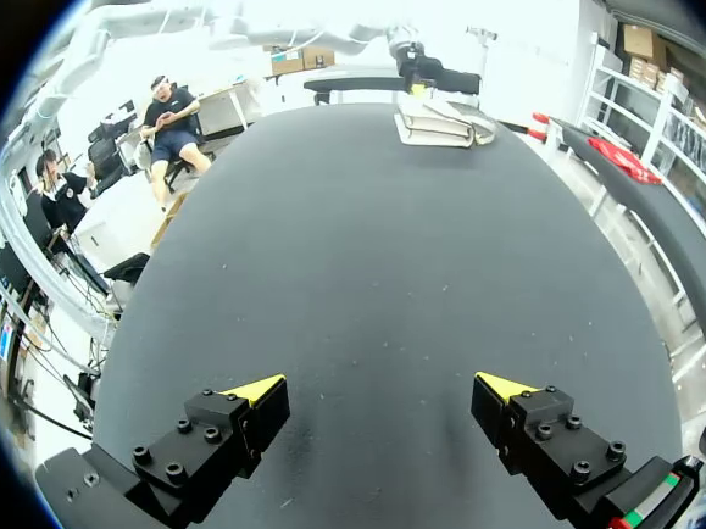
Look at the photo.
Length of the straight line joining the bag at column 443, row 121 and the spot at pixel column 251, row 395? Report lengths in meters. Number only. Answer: 0.486
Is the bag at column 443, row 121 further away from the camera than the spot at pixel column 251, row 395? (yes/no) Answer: Yes
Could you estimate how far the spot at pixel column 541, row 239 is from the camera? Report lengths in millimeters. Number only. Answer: 257
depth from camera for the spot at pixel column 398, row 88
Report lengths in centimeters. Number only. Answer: 115.1
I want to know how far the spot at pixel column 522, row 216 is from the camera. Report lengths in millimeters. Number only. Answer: 287
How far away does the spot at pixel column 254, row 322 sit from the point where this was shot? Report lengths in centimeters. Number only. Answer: 20.9
